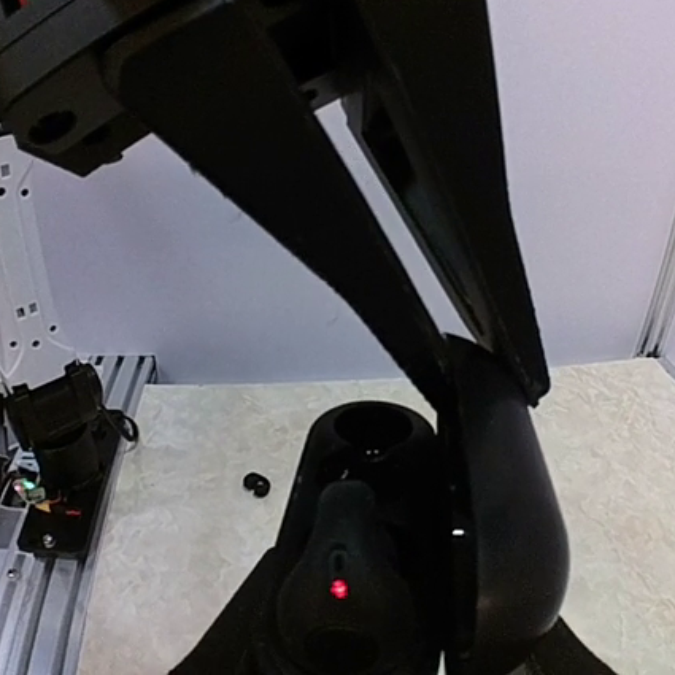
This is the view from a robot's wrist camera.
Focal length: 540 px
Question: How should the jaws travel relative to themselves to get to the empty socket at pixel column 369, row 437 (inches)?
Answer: 0.1 inches to the left, 0.8 inches up and 0.7 inches forward.

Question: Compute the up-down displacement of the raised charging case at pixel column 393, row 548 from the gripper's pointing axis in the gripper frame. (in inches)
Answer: Estimate: 0.9 inches up.

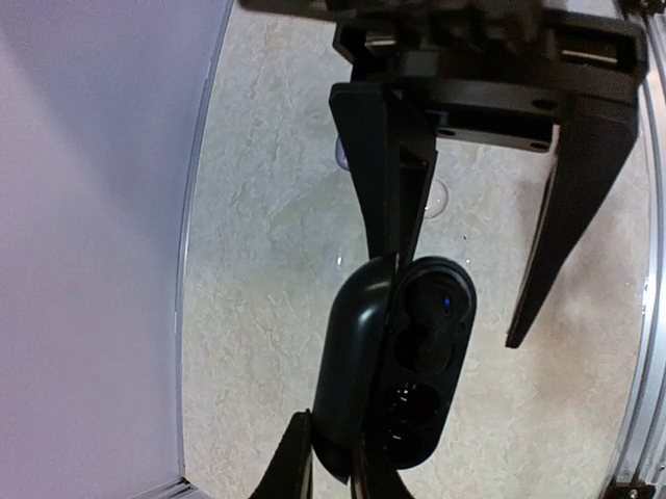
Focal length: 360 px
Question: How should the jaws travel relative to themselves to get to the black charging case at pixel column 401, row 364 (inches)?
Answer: 0.7 inches to the right, 0.7 inches up and 0.3 inches forward.

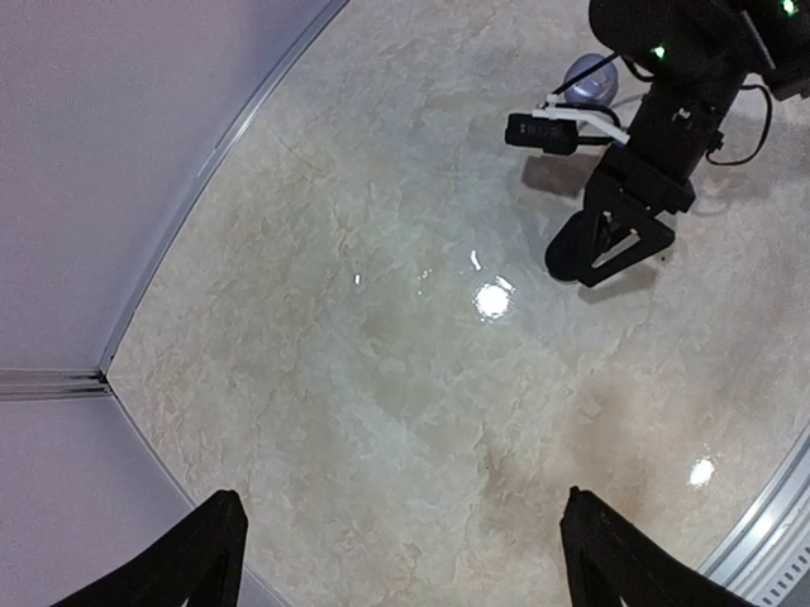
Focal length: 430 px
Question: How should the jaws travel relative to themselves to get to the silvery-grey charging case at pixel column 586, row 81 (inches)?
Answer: 6.8 inches to the right, 5.0 inches up and 13.4 inches forward.

